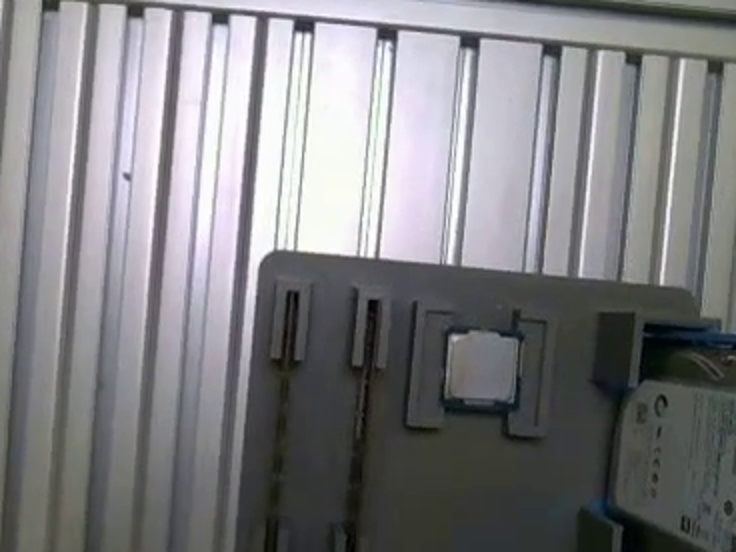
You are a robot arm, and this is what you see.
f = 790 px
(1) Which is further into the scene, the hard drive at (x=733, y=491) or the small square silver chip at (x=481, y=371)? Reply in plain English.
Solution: Of the pair the hard drive at (x=733, y=491) and the small square silver chip at (x=481, y=371), the one farther out is the small square silver chip.
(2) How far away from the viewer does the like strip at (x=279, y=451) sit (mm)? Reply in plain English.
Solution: The distance between the lens and the like strip at (x=279, y=451) is 363 mm.
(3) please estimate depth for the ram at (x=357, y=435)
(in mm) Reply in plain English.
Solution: The distance between the lens and the ram at (x=357, y=435) is 364 mm.
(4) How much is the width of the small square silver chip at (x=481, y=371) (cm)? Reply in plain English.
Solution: The small square silver chip at (x=481, y=371) measures 3.4 cm across.
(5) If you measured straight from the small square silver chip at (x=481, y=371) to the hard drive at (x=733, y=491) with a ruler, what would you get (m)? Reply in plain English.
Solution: The direct distance between the small square silver chip at (x=481, y=371) and the hard drive at (x=733, y=491) works out to 0.114 m.
